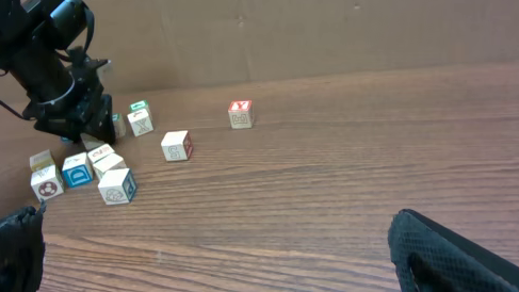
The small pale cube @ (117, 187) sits 0.394 meters from the camera.
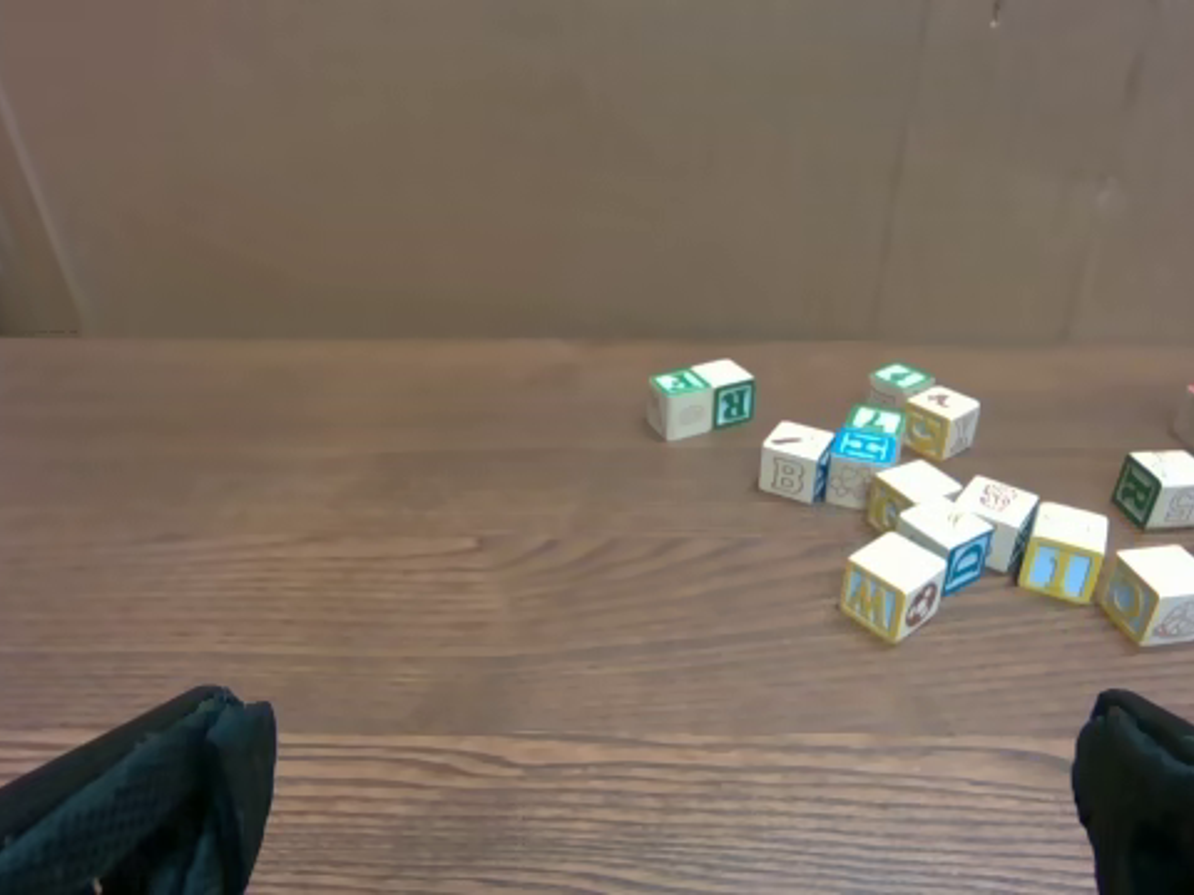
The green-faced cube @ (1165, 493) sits 0.394 meters from the camera.
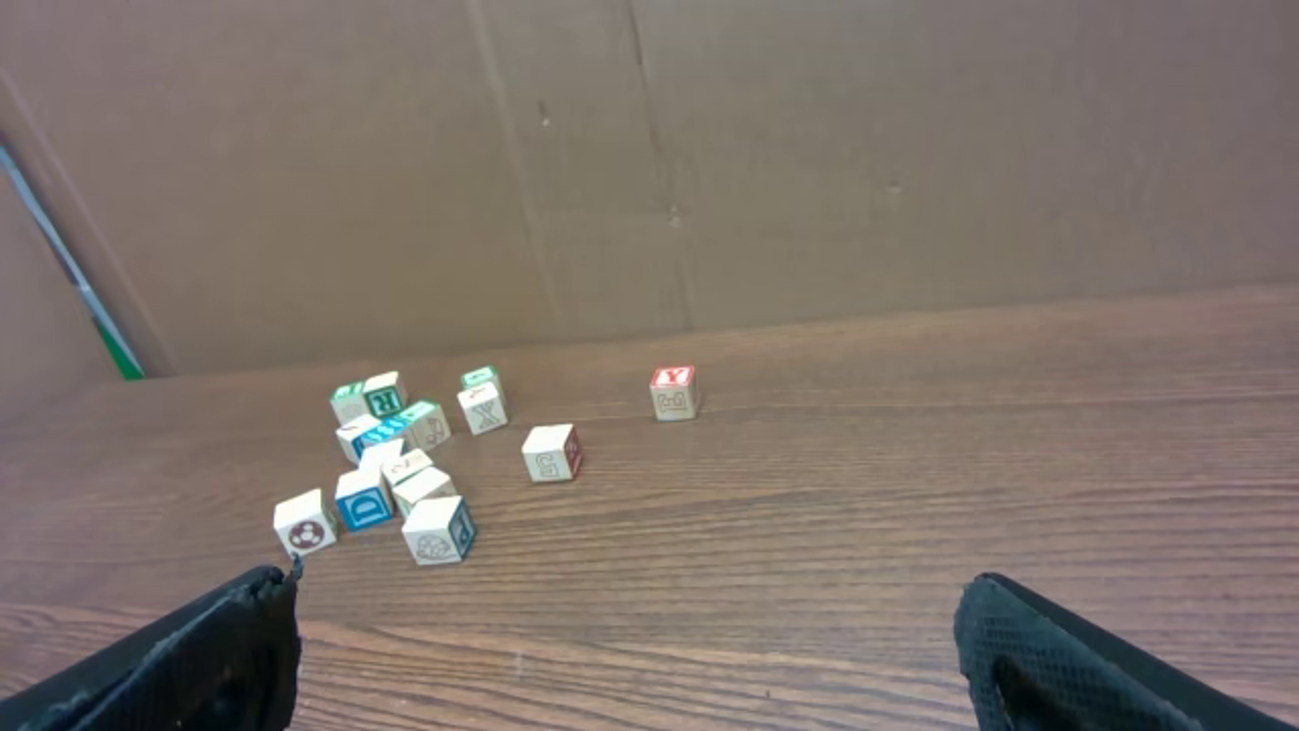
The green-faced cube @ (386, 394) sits 0.613 meters from the camera.
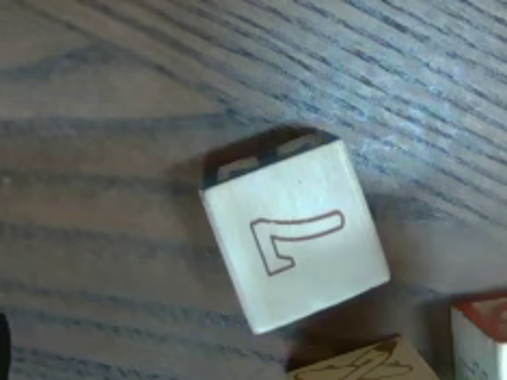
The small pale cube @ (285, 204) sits 0.135 meters from the camera.
